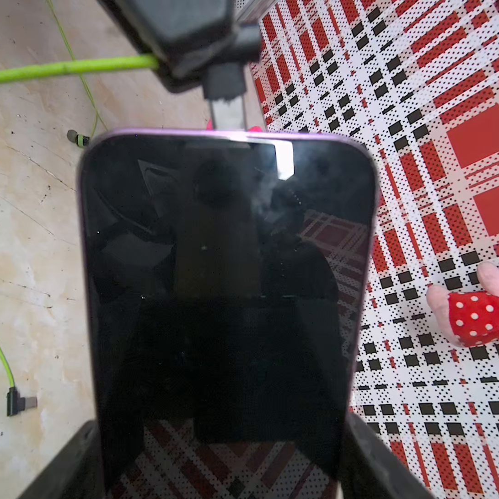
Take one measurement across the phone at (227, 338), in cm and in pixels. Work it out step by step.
Physical span ≈ 7.0 cm
Edges: (90, 338), (356, 338)
Apparent span = 356 - 90 = 266 px
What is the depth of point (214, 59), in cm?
6.5
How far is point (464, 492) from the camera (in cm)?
50.1
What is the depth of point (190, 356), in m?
0.082
